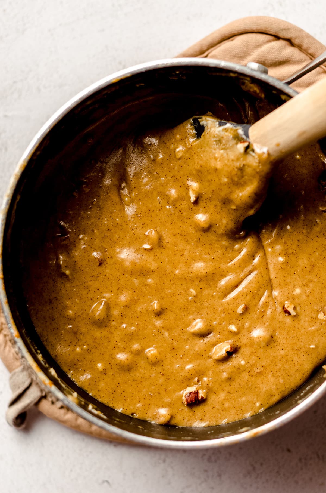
The depth at the fabric loop on pot holder is 15 inches.
As far as I can tell, the point at 293,297 is 14 inches from the camera.
In this image, the depth of the point at 49,42 is roughly 16 inches.
Going straight from the point at 158,21 to the fabric loop on pot holder near 21,396 covers 9 inches.
